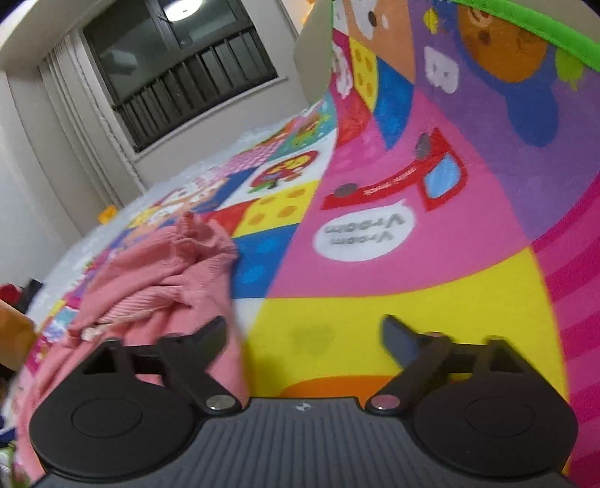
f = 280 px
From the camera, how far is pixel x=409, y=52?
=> 19.8 centimeters
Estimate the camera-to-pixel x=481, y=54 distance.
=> 11.5 centimeters
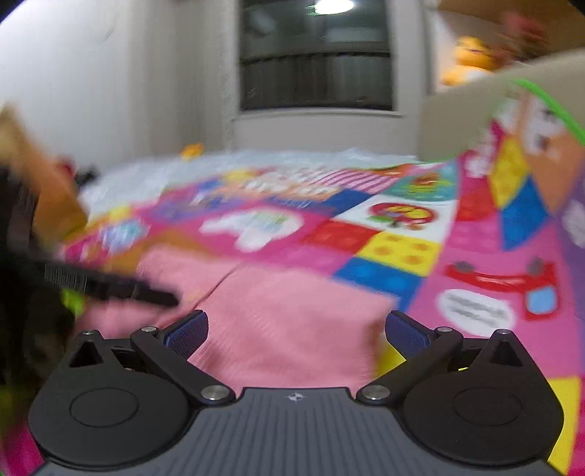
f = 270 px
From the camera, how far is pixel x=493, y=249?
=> 31.2 centimeters
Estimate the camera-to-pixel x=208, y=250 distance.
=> 36.6 centimeters
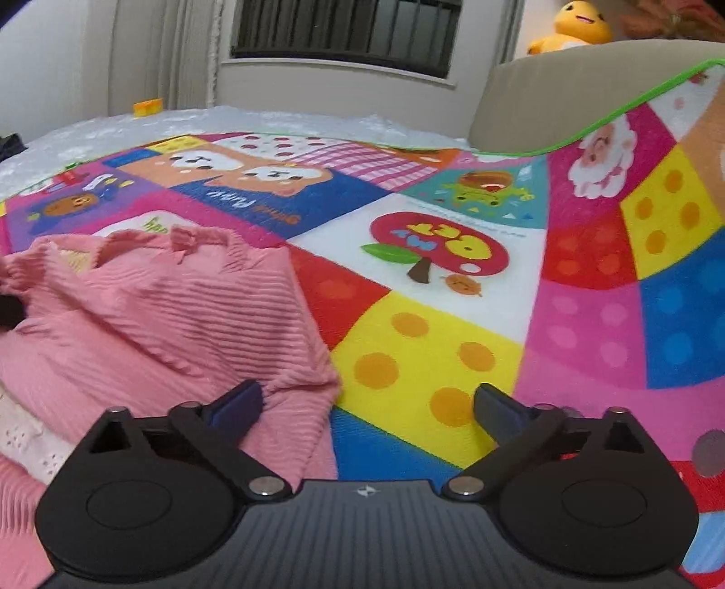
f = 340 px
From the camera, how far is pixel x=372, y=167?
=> 46.8 centimeters
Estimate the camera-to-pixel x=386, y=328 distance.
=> 19.3 centimeters
